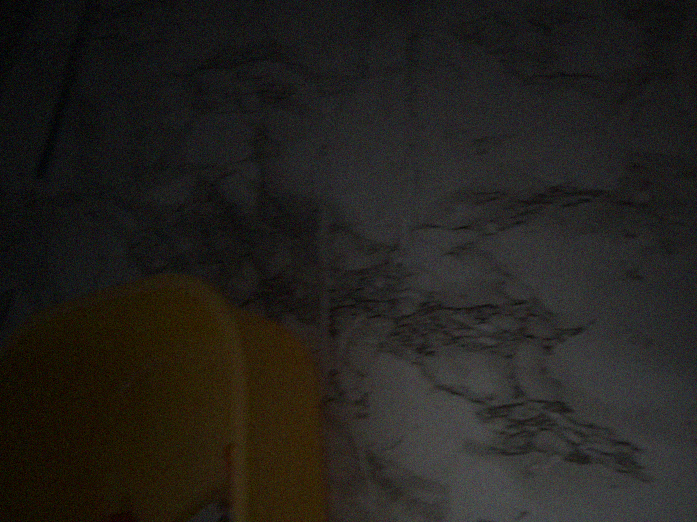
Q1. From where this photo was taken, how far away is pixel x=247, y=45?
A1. 34.0 cm

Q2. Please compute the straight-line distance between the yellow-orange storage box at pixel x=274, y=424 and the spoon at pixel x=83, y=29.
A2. 37.6 cm

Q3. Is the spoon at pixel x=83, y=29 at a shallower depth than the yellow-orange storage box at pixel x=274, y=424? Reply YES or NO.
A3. NO

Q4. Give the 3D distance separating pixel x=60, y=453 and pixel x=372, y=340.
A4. 17.2 cm

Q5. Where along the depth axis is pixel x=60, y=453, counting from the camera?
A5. 28.6 cm

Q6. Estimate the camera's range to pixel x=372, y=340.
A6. 23.7 cm

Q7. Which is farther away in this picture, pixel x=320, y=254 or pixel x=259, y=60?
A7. pixel x=259, y=60

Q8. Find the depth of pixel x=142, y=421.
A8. 29.9 cm

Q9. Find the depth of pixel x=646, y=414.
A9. 16.4 cm

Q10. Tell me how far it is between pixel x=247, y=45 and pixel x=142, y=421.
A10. 22.0 cm

